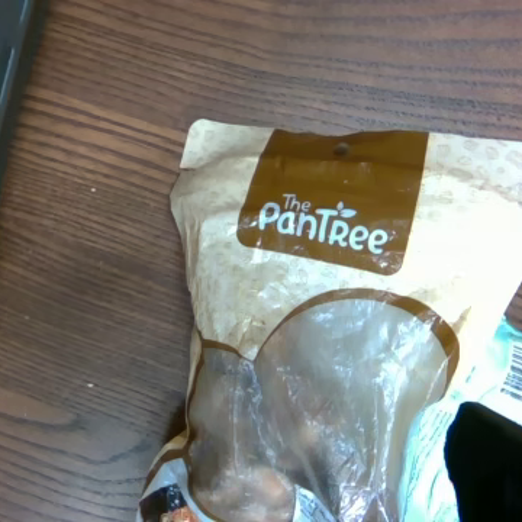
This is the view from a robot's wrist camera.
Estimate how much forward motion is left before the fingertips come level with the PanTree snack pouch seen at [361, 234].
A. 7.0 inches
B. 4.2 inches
B
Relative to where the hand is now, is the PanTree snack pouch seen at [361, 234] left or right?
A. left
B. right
B
